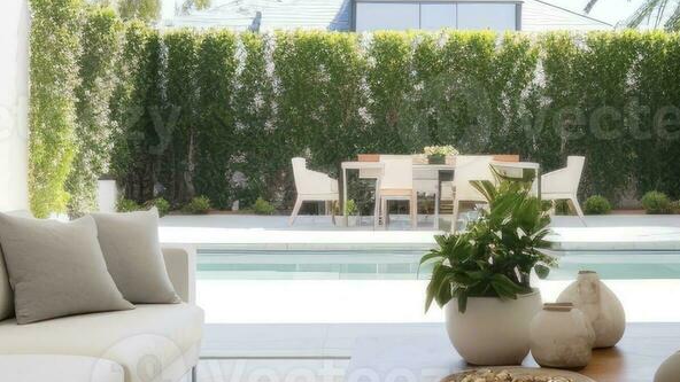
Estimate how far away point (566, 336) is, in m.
3.402
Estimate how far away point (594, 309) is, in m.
3.842
